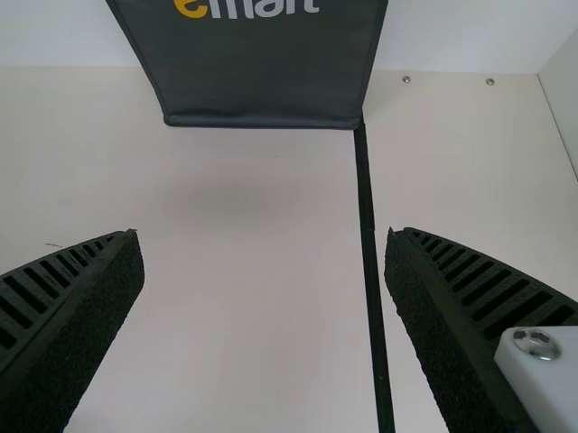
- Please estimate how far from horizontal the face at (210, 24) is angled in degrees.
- 90°
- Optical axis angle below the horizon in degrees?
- 65°
